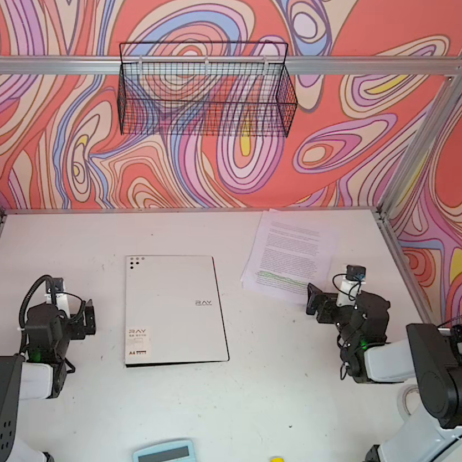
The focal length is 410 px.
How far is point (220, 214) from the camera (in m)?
1.270
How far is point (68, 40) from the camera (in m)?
0.906
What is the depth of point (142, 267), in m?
1.088
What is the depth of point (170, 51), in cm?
93.2
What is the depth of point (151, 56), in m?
0.934
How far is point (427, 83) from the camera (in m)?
0.980
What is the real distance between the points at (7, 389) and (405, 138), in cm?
113.5
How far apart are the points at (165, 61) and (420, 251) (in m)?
0.838
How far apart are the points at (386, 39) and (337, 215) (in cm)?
50.6
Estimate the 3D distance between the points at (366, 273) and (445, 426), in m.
0.386
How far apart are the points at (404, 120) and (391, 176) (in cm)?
19.0
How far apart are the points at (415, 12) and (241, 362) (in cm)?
84.4
